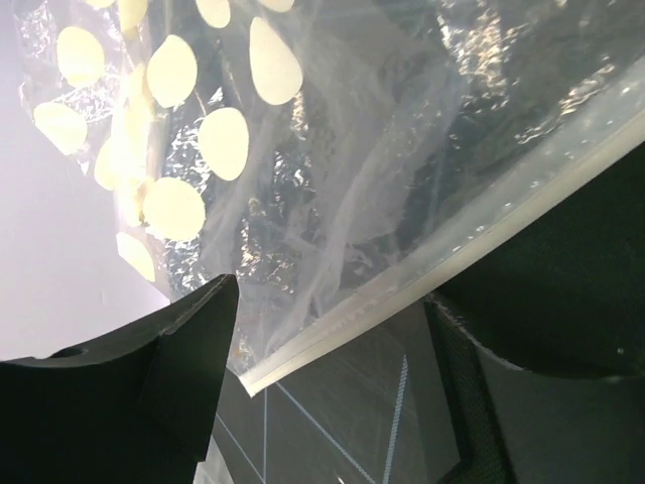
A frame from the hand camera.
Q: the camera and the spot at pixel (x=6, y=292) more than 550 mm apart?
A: nope
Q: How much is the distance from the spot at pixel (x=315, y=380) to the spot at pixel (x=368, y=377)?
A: Close to 46 mm.
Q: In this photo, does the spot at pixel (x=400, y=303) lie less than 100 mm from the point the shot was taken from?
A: nope
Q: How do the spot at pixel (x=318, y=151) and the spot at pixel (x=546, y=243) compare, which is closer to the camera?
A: I'd say the spot at pixel (x=546, y=243).
